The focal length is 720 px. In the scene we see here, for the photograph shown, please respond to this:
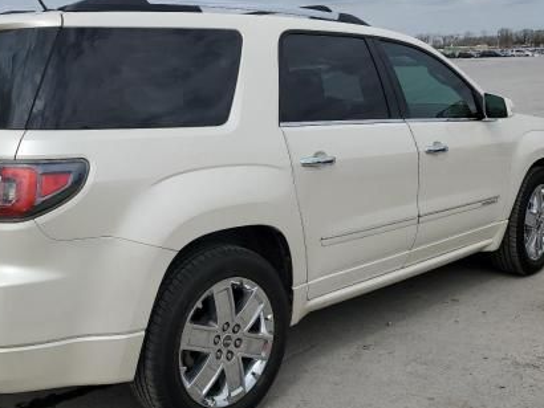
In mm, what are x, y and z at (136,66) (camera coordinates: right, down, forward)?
(-559, -564, 2951)

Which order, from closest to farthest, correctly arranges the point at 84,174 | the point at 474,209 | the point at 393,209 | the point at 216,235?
the point at 84,174 → the point at 216,235 → the point at 393,209 → the point at 474,209

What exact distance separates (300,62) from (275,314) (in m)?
1.27

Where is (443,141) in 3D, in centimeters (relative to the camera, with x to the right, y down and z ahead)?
(102, -38, 445)

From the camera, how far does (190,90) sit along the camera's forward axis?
10.3ft

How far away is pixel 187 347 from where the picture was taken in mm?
3011

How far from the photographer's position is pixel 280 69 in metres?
3.53

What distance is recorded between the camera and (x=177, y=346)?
9.65ft

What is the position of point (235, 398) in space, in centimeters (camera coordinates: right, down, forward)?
(-16, 87, 323)

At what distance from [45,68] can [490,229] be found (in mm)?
3399

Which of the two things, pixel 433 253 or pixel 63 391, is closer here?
pixel 63 391

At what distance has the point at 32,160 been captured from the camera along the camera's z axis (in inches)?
101

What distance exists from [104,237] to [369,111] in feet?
6.17

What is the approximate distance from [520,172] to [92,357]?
356 centimetres

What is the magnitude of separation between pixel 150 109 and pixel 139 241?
0.57 meters

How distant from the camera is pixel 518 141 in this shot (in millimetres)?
5202

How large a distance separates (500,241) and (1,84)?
3.76 meters

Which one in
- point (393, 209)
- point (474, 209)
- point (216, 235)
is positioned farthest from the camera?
point (474, 209)

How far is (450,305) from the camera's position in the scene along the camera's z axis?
4.88 metres

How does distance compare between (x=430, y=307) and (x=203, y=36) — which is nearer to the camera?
(x=203, y=36)

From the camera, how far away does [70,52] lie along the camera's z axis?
9.09 feet

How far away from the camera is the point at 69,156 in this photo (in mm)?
2626

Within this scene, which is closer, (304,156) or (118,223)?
(118,223)
